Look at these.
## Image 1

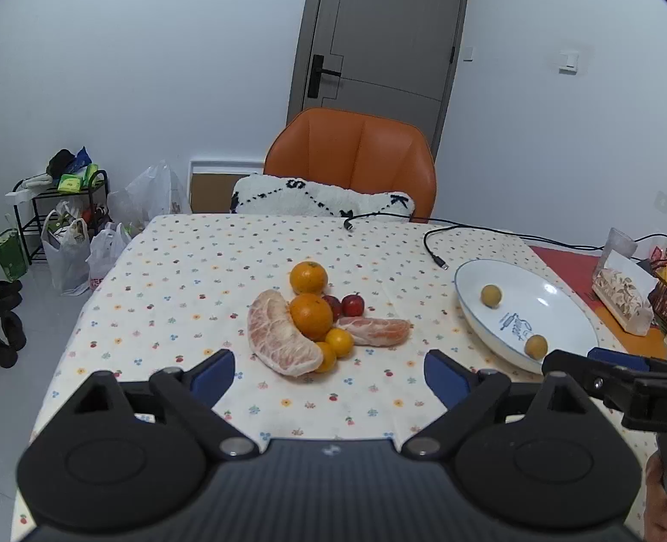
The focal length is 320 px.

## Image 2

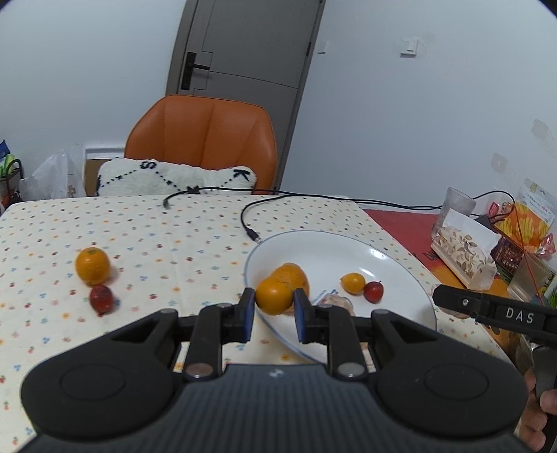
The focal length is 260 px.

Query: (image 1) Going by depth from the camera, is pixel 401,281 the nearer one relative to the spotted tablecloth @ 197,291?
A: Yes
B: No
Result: B
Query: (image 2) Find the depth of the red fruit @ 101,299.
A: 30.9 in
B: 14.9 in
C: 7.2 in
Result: C
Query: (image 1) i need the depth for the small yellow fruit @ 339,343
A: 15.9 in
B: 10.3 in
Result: B
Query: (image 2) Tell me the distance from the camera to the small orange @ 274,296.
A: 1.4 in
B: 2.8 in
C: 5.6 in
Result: C
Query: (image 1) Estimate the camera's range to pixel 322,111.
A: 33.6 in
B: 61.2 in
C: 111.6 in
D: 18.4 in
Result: A
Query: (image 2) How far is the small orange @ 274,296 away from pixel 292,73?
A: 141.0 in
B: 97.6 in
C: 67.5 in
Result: C
